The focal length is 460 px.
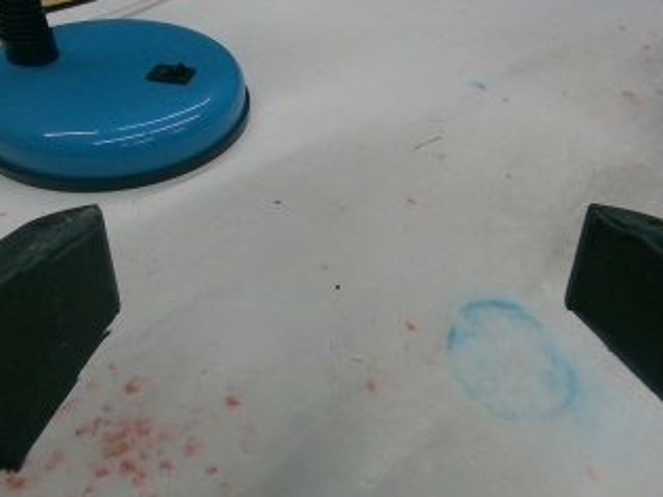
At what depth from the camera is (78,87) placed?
8.64 inches

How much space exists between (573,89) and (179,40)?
26.1 cm

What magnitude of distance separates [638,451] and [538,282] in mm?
69

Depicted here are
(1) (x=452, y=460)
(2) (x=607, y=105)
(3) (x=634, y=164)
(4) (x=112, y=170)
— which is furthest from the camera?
(2) (x=607, y=105)

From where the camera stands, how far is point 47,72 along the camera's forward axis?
0.743 feet

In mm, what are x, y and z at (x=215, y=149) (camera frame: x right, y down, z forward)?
(-59, -50, 228)

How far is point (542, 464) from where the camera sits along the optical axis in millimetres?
141

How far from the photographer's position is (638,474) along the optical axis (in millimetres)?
141

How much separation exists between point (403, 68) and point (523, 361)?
226 millimetres

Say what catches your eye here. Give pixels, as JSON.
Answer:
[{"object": "faint blue ring stain", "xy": [510, 357]}]

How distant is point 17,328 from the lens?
0.060 meters

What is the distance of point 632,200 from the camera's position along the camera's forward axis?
236 mm

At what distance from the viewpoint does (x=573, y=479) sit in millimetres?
139

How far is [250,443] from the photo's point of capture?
0.450 feet

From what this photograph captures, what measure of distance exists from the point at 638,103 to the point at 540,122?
8.5 cm

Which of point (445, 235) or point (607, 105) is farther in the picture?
point (607, 105)

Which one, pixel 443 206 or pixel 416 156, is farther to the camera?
pixel 416 156

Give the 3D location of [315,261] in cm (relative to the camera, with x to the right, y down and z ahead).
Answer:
(-0.7, 0.5, 19.0)
